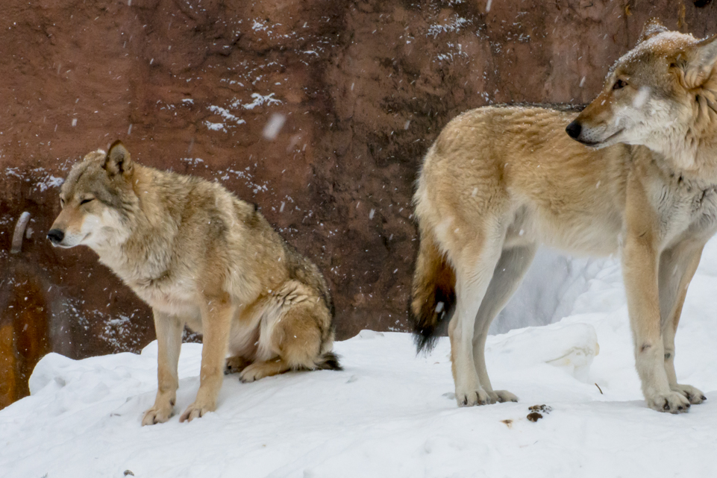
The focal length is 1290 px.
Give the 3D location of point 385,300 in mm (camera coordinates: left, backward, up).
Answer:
(-321, -15420, -739)

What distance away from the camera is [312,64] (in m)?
14.9

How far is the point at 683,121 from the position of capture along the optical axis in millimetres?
5973

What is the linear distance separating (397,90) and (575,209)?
8.90 metres

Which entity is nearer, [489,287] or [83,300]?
[489,287]

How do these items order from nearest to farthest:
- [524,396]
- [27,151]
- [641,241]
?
[641,241]
[524,396]
[27,151]

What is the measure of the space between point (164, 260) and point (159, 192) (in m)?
0.56

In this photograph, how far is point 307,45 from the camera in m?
14.9

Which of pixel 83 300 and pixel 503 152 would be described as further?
pixel 83 300

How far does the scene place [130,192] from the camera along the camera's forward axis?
25.9 feet

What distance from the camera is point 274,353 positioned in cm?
873

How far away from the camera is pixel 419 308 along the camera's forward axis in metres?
7.75

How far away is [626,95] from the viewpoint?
6.17 metres

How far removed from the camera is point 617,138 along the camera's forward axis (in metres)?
6.08

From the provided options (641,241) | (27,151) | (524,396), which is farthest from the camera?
(27,151)

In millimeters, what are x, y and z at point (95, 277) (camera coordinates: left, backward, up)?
(2922, -14374, -430)

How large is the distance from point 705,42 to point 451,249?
1994mm

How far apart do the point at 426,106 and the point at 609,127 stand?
966 centimetres

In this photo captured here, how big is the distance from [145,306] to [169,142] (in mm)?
1872

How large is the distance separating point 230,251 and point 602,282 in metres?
6.40

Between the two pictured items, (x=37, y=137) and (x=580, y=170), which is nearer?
(x=580, y=170)

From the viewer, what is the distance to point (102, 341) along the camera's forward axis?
14327 millimetres

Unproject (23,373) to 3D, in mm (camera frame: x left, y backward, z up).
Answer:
(3684, -14260, -1485)
